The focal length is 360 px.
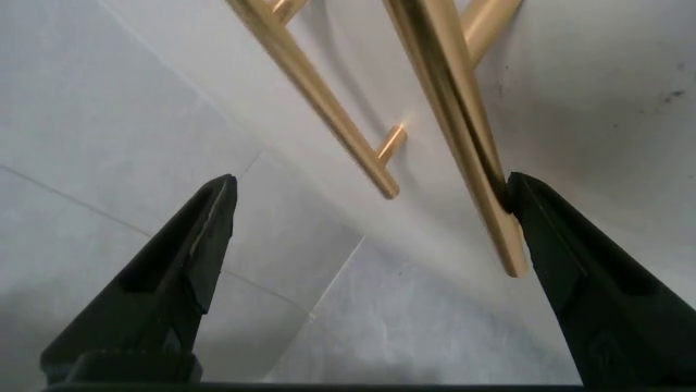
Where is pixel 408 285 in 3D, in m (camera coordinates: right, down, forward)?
(0.126, 0.194, 0.760)

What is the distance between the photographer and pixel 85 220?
1.445 ft

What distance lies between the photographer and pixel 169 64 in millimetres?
429

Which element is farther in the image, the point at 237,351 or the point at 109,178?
the point at 237,351

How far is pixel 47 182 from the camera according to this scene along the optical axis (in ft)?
1.314

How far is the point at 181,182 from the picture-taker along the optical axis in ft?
1.625

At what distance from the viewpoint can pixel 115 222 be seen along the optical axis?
46.3 cm

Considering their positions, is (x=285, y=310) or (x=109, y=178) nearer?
(x=109, y=178)

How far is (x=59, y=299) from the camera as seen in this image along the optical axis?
459 millimetres

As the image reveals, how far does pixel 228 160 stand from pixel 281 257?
0.226 m

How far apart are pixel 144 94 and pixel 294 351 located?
0.628 m

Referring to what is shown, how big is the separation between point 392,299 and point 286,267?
24.4 centimetres

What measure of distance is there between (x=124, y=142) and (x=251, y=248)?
267 millimetres

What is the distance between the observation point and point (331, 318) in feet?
2.735

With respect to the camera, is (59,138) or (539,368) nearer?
(59,138)

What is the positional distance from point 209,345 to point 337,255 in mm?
301

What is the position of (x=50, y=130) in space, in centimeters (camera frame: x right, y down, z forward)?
(-32.1, -6.9, 38.3)

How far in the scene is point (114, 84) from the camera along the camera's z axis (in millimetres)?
401

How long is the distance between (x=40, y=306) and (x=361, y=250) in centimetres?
55.1

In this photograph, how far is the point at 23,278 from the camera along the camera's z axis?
1.392 ft

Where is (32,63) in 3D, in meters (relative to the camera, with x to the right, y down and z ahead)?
(-0.314, -0.129, 0.353)
